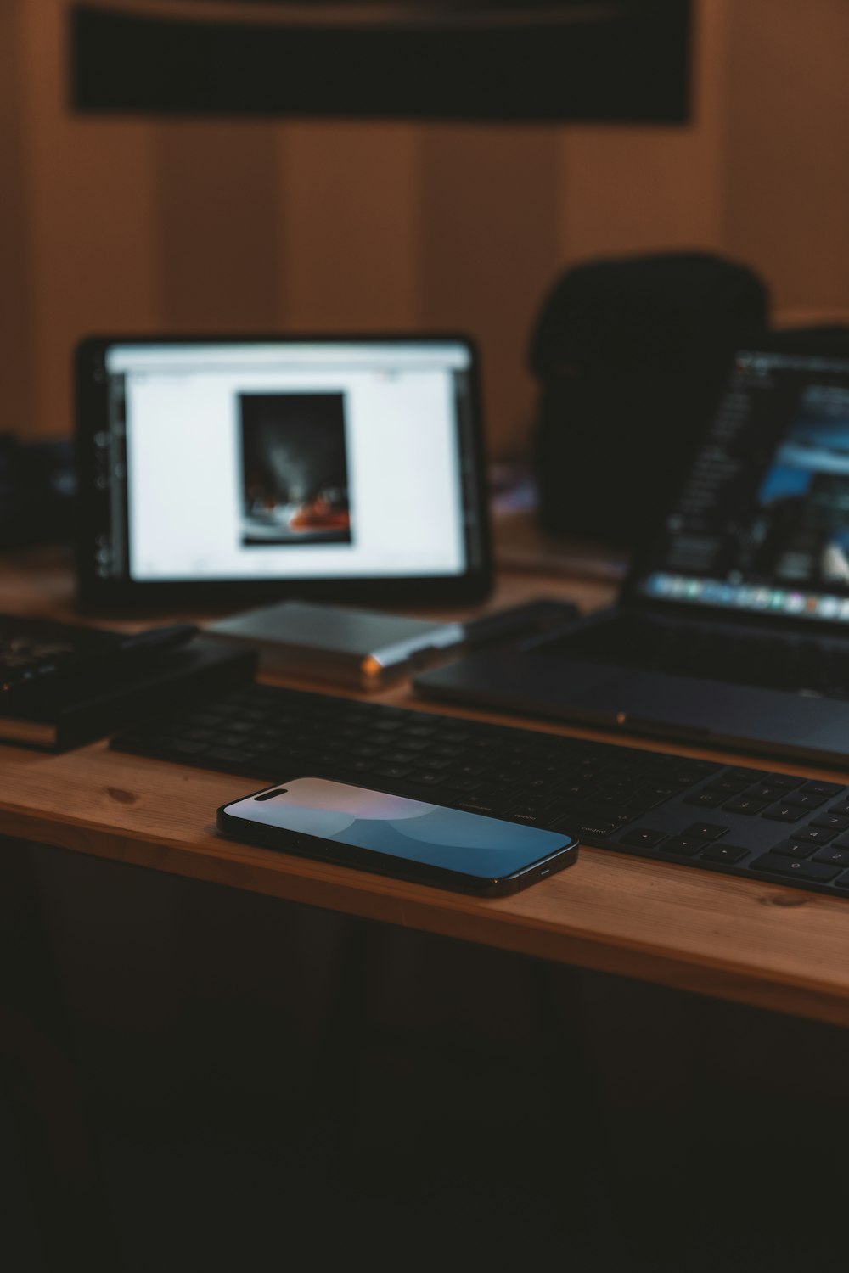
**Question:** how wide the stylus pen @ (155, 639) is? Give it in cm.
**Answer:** 1 centimeter

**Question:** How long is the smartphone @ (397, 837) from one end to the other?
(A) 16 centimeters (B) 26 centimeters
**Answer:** (A) 16 centimeters

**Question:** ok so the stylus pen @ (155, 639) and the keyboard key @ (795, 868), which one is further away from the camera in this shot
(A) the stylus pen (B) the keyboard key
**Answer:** (A) the stylus pen

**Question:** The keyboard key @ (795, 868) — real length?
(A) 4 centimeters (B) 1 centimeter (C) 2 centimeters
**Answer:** (A) 4 centimeters

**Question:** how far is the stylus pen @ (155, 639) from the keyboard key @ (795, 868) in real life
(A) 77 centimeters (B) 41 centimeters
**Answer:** (B) 41 centimeters

